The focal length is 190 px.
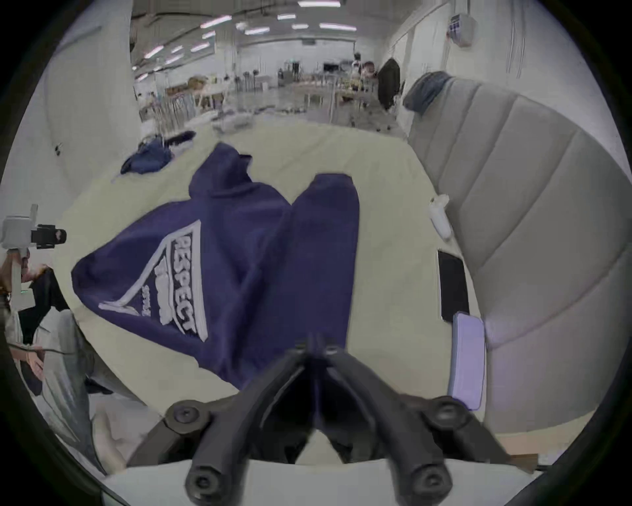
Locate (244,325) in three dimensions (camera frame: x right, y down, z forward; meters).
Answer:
(-0.096, 0.095, 0.227)

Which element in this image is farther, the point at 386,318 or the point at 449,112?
the point at 449,112

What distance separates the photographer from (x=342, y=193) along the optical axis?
1.345 ft

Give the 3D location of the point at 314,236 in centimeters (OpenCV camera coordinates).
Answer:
(-0.3, -3.0, 33.0)

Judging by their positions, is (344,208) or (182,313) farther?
(344,208)

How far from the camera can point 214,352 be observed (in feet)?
0.63

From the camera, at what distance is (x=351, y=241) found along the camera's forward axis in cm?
33.2

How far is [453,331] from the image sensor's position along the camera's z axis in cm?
23.4

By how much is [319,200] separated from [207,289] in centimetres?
27.6

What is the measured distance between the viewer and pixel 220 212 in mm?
339

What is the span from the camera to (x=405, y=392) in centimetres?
18.6

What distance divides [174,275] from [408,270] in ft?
1.32

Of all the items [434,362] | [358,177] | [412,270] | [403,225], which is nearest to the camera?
[434,362]

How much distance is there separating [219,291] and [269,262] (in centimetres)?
8.9

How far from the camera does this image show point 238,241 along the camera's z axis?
0.987 ft

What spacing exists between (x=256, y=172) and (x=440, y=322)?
53.3 cm

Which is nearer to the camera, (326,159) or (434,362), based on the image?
(434,362)

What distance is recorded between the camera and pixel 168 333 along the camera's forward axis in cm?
19.5

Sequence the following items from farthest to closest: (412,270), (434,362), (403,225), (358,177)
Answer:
(358,177) > (403,225) > (412,270) > (434,362)

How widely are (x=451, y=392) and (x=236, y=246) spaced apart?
411 mm

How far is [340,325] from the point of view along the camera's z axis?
9.60 inches

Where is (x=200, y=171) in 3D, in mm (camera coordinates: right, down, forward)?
(-327, -234, 433)

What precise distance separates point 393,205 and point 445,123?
30.5 centimetres
